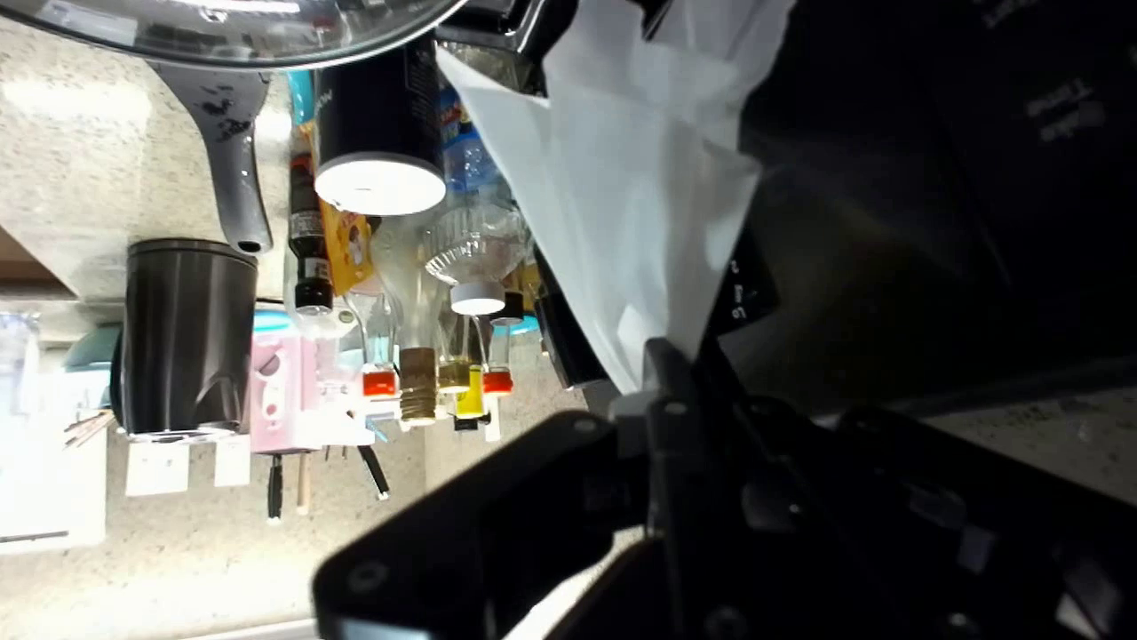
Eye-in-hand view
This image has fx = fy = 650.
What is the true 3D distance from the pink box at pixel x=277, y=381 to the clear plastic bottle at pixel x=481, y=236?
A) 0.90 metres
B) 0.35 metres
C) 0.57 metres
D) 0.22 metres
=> A) 0.90 metres
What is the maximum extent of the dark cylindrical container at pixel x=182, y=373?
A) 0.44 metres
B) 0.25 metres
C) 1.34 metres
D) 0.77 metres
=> B) 0.25 metres
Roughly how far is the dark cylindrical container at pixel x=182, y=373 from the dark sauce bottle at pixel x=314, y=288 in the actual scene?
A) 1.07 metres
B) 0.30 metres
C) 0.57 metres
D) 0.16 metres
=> B) 0.30 metres
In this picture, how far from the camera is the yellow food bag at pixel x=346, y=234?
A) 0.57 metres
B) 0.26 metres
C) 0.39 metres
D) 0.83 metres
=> A) 0.57 metres
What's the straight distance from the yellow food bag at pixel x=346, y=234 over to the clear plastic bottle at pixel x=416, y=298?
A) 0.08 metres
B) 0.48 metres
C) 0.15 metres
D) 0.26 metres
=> A) 0.08 metres
